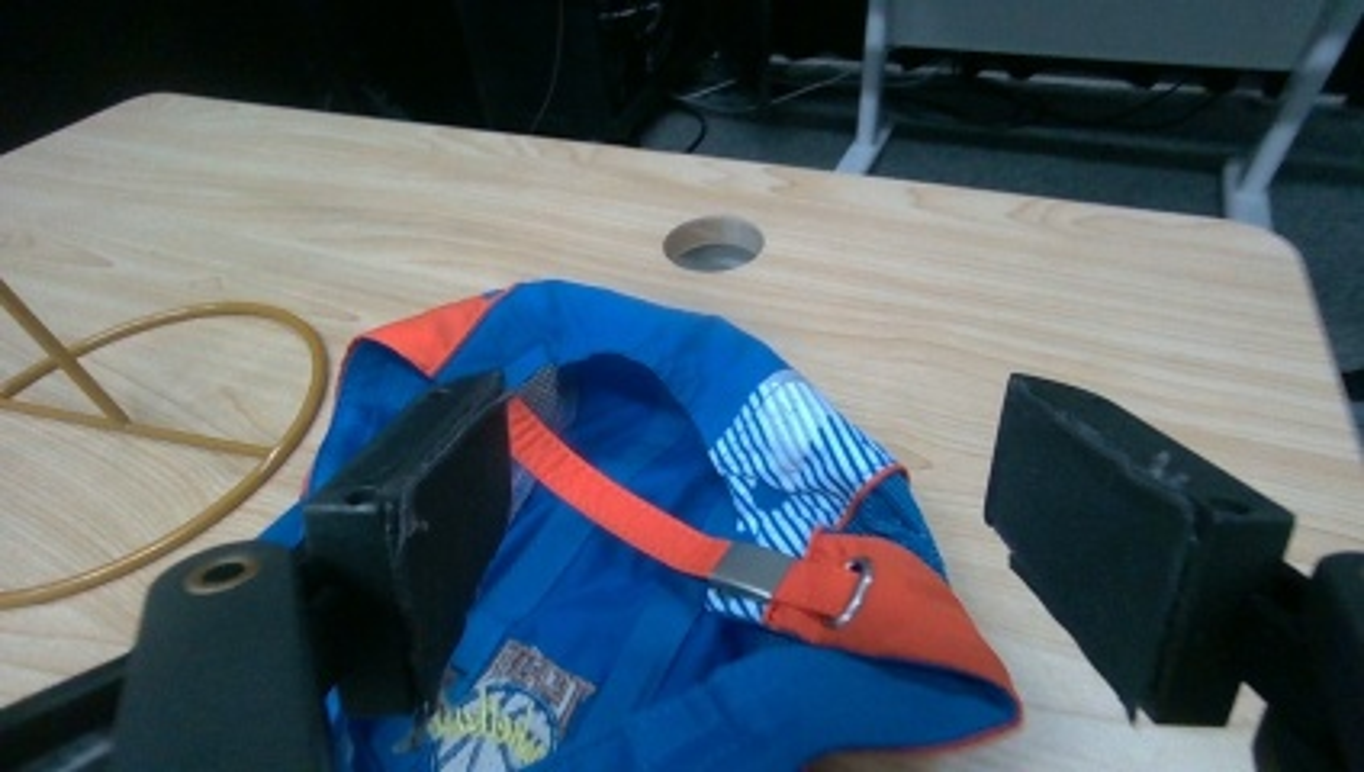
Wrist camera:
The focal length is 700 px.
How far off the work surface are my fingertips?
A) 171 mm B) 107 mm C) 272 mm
B
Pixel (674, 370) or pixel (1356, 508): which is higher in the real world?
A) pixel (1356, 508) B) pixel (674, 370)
B
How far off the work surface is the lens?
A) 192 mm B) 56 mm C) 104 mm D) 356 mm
A
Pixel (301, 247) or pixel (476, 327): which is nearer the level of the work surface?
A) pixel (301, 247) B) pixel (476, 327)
A
